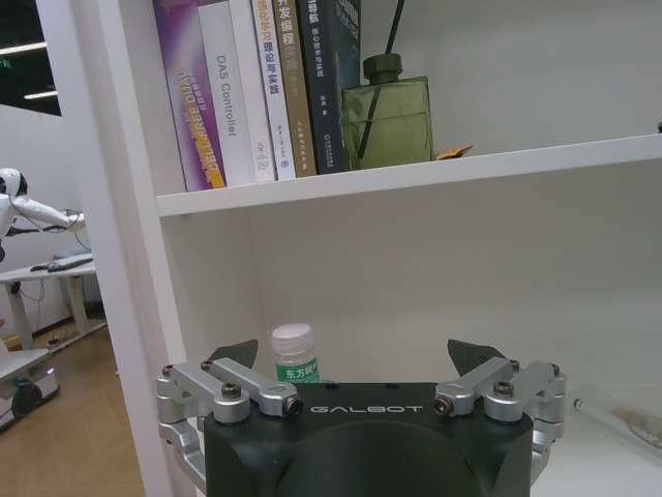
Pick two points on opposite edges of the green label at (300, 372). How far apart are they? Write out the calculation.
Actual span ≈ 4.0 cm
Edges: (277, 376), (318, 370)
Span in pixels = √((318 - 277)² + (376 - 370)²) = 41 px
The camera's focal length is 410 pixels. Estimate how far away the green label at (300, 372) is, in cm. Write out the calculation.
Depth = focal length × actual span / span in pixels = 410 × 4.0 / 41 = 40.0 cm
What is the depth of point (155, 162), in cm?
36.0
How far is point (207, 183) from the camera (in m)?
0.407
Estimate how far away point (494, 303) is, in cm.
57.7
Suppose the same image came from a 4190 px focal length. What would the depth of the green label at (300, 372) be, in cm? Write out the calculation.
Depth = focal length × actual span / span in pixels = 4190 × 4.0 / 41 = 408.8 cm
